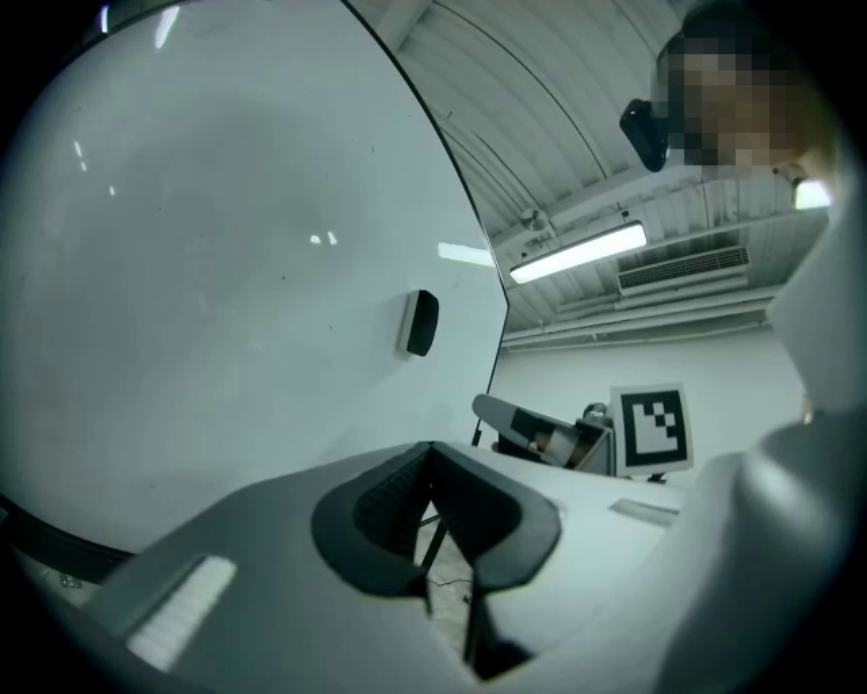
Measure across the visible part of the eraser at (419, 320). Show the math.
Actual size ≈ 11.2 cm
Edges: (413, 356), (425, 290)
Apparent size = √((425 - 413)² + (356 - 290)²) = 67 px
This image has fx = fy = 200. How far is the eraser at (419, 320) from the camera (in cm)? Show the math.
Distance = focal length × actual size / apparent size = 200 × 11.2 / 67 = 33.4 cm
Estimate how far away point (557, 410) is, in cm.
203.5
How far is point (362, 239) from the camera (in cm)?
25.2
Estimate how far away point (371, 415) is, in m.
0.296
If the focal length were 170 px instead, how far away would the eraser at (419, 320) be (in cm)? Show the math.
Distance = focal length × actual size / apparent size = 170 × 11.2 / 67 = 28.4 cm
